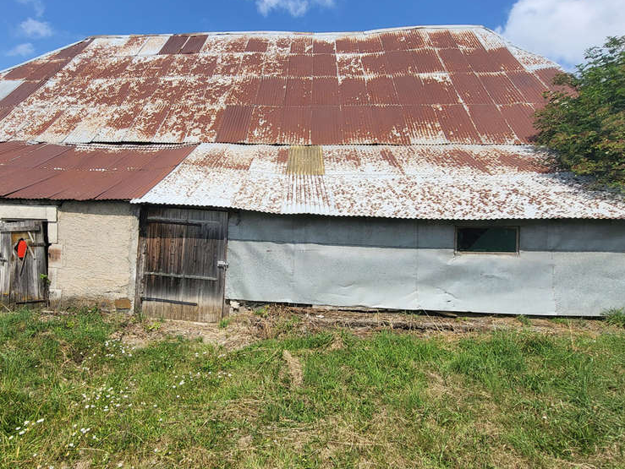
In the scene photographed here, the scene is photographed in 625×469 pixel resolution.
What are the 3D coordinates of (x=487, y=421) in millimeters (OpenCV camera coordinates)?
(1856, 2065, 3928)

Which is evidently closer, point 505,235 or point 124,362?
point 124,362

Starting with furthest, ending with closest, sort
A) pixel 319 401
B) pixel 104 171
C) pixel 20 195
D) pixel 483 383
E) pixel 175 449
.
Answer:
pixel 104 171, pixel 20 195, pixel 483 383, pixel 319 401, pixel 175 449

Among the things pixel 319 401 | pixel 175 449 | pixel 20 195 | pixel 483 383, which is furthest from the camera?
pixel 20 195

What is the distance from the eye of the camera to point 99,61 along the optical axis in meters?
11.4

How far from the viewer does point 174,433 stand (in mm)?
3158

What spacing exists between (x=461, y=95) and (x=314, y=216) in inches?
273

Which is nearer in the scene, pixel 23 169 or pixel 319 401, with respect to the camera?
pixel 319 401

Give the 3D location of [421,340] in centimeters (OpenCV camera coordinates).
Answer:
(176, 181, 590)

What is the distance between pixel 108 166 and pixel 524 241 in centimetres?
895

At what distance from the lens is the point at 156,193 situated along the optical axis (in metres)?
6.03

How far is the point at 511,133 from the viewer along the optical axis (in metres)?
9.10

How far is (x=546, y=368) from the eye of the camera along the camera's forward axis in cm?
515

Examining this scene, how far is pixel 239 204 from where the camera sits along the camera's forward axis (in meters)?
6.03

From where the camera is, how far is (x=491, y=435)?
3.68 meters

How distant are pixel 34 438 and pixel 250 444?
2180 millimetres

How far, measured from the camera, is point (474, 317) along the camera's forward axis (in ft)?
22.6

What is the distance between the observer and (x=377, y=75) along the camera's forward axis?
37.0ft

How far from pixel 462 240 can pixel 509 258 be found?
2.83ft

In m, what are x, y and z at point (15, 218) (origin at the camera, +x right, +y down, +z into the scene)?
(-6.23, -0.34, 5.86)

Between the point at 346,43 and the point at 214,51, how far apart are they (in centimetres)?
508

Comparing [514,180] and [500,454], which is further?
[514,180]

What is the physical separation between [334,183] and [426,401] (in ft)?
14.1
